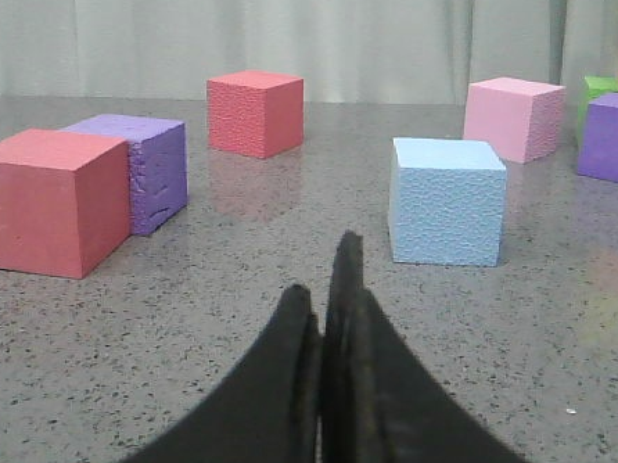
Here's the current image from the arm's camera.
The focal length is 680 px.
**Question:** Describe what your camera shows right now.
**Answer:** Several colored blocks are spread over a speckled gray-brown surface, including red, purple, light blue, pink and green ones. A dark gripper reaches up from the bottom of the view, and a pale backdrop runs along the top.

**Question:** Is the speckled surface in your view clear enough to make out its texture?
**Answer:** Yes, the surface is lit well enough that its fine speckles are easy to see.

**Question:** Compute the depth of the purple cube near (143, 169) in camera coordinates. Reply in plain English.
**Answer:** I'd estimate 40.6 cm.

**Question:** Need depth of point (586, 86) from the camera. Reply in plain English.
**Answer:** It's roughly 60.8 cm from the lens.

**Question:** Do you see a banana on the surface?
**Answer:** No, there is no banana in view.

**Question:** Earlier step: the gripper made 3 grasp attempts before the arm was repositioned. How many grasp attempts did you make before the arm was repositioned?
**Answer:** I made 3 grasp attempts before the arm was repositioned.

